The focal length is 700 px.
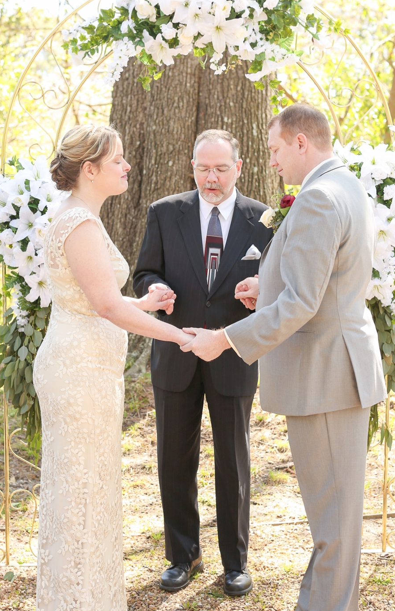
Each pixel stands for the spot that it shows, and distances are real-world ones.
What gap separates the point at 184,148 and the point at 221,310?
2.63 m

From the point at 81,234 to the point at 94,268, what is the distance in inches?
5.7

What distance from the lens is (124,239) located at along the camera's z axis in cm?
597

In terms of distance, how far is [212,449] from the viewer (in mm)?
5620

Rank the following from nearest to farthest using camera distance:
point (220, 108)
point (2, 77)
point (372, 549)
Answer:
1. point (372, 549)
2. point (220, 108)
3. point (2, 77)

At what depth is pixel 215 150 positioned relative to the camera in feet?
11.0

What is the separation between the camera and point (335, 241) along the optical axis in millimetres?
2603

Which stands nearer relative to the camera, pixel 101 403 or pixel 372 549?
pixel 101 403

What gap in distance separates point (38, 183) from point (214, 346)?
1.45m

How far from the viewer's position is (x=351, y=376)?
8.91 feet

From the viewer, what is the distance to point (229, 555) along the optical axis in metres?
3.59

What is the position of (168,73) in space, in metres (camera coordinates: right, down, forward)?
(-0.24, -1.89, 5.69)

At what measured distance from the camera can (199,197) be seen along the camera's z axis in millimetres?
3593

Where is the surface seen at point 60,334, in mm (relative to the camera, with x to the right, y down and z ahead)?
(-567, 119, 2885)

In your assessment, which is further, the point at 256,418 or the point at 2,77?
the point at 2,77

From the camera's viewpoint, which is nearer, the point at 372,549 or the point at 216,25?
the point at 216,25

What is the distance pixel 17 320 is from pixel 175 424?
3.67 ft

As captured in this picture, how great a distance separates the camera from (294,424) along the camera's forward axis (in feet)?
9.35

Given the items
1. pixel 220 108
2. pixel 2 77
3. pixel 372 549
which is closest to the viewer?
pixel 372 549

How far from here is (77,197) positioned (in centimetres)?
291

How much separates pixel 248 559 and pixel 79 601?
142cm

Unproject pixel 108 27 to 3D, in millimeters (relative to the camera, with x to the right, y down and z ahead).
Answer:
(-437, -1363, 3424)

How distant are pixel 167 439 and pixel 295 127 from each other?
1.68 metres
